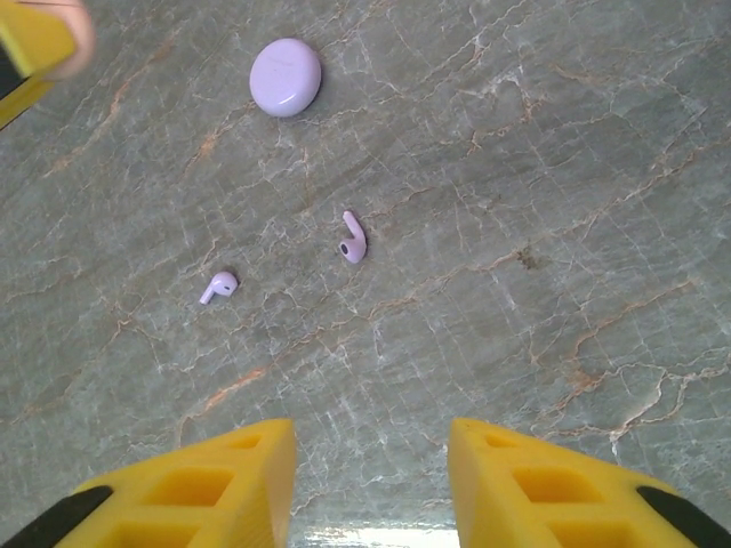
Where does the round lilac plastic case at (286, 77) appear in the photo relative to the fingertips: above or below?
above

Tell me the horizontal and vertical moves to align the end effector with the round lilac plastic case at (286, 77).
left 5.3 cm and up 6.0 cm

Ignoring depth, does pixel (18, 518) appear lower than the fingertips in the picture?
yes

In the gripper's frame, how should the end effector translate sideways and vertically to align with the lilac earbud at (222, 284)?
left 9.8 cm and down 6.4 cm

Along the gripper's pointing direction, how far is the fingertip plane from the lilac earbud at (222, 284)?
19.1 cm

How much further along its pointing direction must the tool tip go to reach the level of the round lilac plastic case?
23.5 cm

